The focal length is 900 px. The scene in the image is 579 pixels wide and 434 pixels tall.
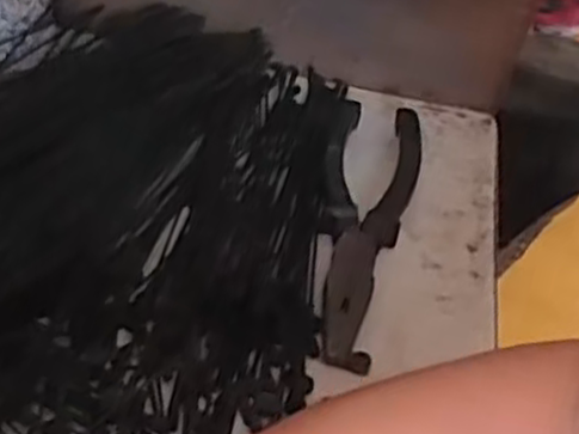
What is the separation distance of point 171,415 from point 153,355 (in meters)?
0.03

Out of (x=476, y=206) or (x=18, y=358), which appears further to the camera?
(x=476, y=206)

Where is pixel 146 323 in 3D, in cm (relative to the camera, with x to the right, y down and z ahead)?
(-6.6, 4.9, 41.3)

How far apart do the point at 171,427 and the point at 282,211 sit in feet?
0.45

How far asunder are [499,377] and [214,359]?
0.14 m

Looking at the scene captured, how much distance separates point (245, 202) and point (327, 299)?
74mm

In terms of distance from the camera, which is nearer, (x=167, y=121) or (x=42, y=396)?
(x=42, y=396)

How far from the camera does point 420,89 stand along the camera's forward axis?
1.868 ft

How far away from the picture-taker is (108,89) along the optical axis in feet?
1.64

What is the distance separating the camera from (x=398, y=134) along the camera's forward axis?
51.8 cm

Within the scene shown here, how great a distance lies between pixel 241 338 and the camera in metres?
0.41

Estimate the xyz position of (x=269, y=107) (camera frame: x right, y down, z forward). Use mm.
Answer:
(-12, -65, 538)

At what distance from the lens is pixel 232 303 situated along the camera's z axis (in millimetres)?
418

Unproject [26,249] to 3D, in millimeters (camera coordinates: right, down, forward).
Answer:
(-123, 15, 418)

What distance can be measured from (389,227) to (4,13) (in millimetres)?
254

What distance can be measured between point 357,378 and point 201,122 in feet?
0.58

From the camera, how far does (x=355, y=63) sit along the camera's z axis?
0.57 metres

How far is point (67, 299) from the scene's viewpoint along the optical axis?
411 mm

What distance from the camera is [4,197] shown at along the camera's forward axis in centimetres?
42.9

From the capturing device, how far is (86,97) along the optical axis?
49.1cm
